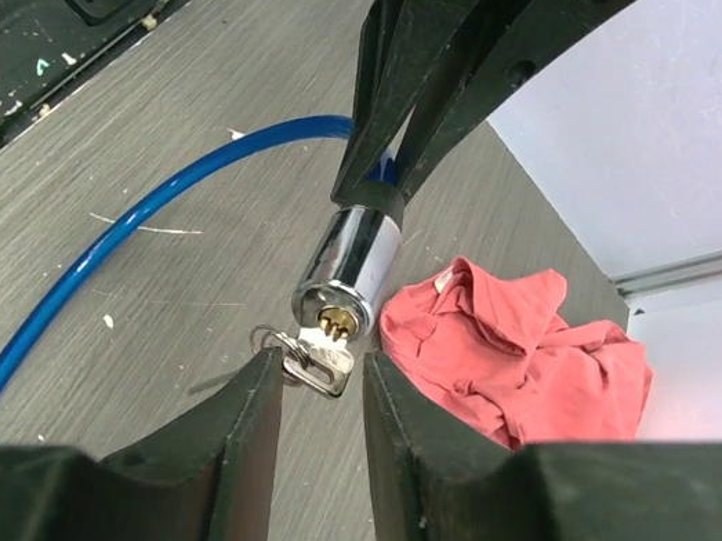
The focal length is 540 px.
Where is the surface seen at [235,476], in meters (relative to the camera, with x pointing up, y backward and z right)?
(-0.028, -0.072, -0.017)

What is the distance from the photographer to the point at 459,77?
183 millimetres

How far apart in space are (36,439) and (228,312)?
0.150 meters

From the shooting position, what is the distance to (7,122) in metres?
0.331

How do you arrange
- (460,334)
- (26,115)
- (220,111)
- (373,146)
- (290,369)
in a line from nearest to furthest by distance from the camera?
(290,369), (373,146), (26,115), (220,111), (460,334)

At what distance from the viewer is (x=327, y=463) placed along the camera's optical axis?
0.420 metres

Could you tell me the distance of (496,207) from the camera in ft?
2.229

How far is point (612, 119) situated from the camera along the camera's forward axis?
711mm

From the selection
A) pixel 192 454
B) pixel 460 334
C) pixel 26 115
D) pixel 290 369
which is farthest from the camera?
pixel 460 334

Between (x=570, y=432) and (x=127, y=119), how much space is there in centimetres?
55.4

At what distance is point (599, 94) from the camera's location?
2.280ft

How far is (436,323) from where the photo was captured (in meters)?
0.527

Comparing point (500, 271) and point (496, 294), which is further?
point (500, 271)

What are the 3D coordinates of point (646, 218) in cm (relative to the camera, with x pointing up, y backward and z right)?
(7.3, -80.0, 40.8)

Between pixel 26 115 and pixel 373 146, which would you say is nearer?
pixel 373 146

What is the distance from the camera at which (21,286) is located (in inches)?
12.22

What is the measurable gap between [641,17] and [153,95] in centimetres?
52.8

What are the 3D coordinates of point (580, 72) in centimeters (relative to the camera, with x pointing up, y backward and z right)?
(24.0, -68.3, 26.6)

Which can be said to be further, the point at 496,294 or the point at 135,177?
the point at 496,294

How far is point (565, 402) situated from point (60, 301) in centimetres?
52.1

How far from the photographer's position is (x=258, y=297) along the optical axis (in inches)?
16.48

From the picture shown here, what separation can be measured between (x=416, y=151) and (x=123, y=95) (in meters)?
0.282

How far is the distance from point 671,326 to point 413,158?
2.493 feet
